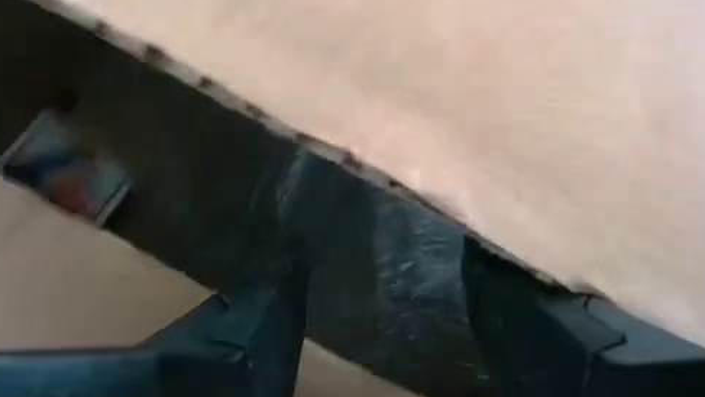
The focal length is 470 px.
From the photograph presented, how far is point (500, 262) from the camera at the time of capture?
9.2 cm

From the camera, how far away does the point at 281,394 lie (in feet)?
0.26

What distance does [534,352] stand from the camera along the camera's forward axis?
7.7 cm

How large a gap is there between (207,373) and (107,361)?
0.01 metres

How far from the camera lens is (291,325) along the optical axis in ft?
0.27

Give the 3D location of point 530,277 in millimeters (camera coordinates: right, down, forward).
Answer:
(32, 14, 84)

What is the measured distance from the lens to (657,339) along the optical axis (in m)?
0.06

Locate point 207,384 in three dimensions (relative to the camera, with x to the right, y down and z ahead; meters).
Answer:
(-0.014, 0.018, 0.047)

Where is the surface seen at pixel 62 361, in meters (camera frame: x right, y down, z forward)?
(-0.022, 0.013, 0.036)

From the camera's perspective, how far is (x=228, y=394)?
0.169 ft

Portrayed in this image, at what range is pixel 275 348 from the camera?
0.07m

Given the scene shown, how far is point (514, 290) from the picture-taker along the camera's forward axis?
8.3 cm

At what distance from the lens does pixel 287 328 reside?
80mm
